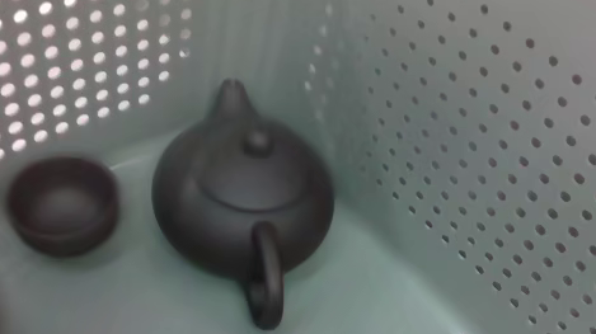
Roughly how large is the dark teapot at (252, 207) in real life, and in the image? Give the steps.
Physical size: about 8.2 cm
Endpoints: (177, 137), (307, 258)
Size in the image = sqrt((307 - 177)^2 + (258 - 137)^2) = 178 px
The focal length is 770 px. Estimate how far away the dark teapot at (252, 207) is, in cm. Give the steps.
Depth = focal length * physical size / size in the image = 770 * 8.2 / 178 = 35.5 cm
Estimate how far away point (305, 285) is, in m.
0.36
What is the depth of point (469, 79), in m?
0.29
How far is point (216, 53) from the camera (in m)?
0.36
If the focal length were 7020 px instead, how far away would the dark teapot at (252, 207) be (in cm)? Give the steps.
Depth = focal length * physical size / size in the image = 7020 * 8.2 / 178 = 323.4 cm
